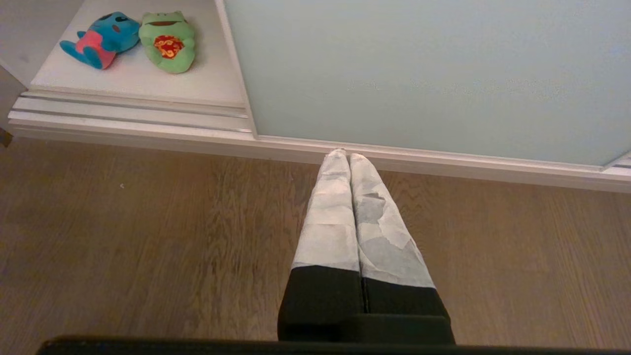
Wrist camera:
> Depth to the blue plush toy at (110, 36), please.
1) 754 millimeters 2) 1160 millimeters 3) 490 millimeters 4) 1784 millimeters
1
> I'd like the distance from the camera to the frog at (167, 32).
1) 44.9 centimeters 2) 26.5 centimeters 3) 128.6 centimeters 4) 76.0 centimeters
4
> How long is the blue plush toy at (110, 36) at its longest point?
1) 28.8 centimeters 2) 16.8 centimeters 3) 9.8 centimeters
2
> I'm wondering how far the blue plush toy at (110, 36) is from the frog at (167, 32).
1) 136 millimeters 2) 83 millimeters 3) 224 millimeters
1
